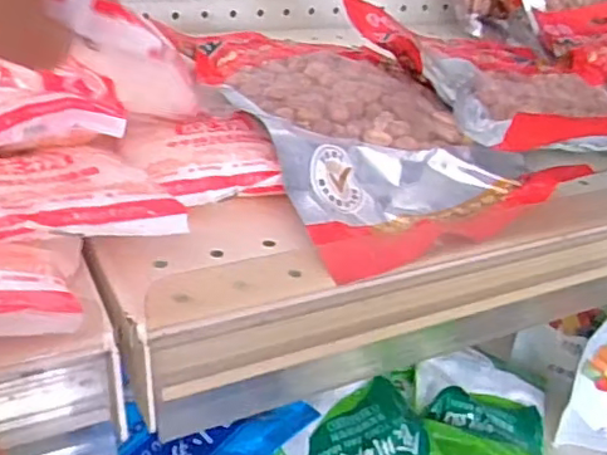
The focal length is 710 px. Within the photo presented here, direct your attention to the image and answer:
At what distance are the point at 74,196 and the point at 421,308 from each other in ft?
0.52

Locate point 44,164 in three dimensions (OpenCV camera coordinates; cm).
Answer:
(-11.0, -2.7, 30.0)

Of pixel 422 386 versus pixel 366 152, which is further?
pixel 422 386

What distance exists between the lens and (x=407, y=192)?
14.42 inches

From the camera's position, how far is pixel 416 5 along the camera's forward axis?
0.68m

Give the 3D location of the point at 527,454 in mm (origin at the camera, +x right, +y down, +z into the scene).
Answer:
(163, 165, 519)

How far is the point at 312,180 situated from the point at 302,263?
0.162 ft

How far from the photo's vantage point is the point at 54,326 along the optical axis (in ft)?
0.79

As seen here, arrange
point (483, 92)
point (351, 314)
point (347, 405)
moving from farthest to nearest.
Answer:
point (347, 405)
point (483, 92)
point (351, 314)

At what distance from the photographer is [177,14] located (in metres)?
0.57

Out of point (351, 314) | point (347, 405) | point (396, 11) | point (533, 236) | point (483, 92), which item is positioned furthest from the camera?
point (396, 11)

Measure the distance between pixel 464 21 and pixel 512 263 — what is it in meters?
0.37

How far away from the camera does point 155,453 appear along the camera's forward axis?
1.514 feet

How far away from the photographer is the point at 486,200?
363 mm

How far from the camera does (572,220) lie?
1.168ft

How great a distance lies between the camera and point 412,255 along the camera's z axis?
1.030 ft

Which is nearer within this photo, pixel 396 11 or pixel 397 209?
pixel 397 209

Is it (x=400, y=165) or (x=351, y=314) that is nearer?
(x=351, y=314)

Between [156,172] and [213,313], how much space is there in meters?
0.09

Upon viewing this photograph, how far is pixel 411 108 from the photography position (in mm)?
405

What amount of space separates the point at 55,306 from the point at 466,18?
0.51m

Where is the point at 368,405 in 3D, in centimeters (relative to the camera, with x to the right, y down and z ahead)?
(4.7, 12.8, 51.5)

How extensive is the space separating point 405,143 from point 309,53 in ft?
0.28
